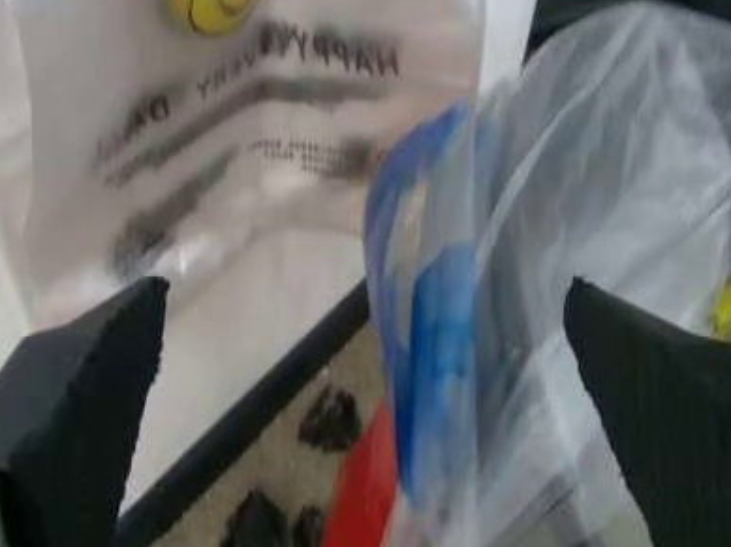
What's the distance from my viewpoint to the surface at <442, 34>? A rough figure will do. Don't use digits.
Three hundred eighty-two millimetres
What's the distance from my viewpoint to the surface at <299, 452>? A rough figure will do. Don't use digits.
Five hundred ninety-five millimetres
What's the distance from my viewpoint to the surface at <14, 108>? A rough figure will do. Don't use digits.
Two hundred sixty-three millimetres
